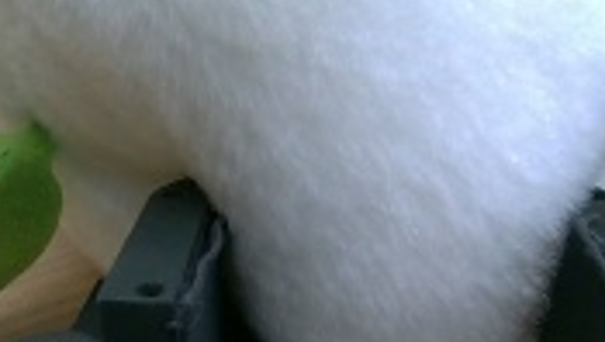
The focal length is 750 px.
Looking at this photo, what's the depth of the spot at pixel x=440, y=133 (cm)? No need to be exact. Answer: 9
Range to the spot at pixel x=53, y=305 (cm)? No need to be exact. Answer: 15
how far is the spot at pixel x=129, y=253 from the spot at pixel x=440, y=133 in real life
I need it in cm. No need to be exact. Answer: 4
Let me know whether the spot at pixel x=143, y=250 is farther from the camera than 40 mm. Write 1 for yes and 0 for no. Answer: 1
